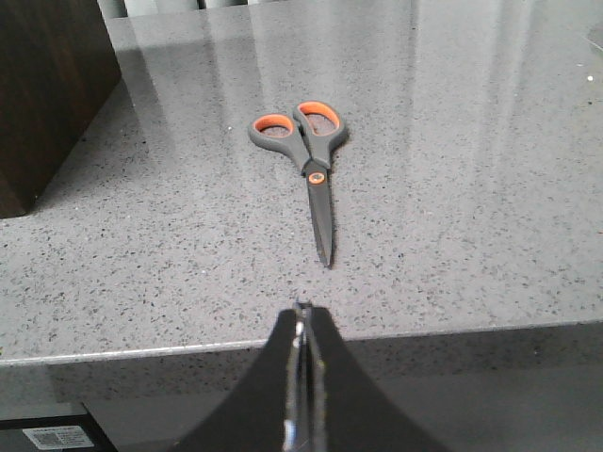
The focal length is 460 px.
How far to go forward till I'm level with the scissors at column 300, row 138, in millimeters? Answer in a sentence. Looking down the gripper's axis, the fingertips are behind the scissors at column 300, row 138 by 265 millimeters.
